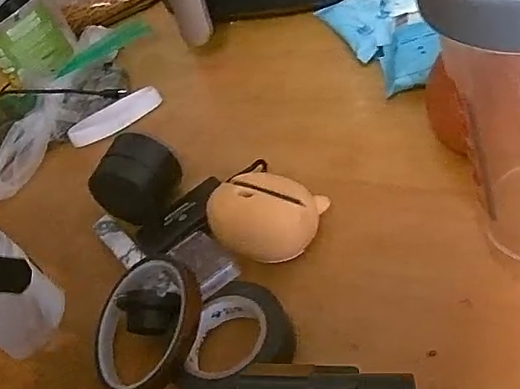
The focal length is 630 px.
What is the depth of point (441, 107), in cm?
36.9
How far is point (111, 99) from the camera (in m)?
0.564
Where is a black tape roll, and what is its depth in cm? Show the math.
Pixel: (239, 299)
Edge pixels: (176, 376), (282, 308)
Size in pixels = sqrt((282 - 176)**2 + (376 - 308)**2) = 126 px
Physical size ~ 6.9 cm
Depth = focal length * physical size / size in pixels = 630 * 6.9 / 126 = 34.5 cm
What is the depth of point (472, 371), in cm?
30.2
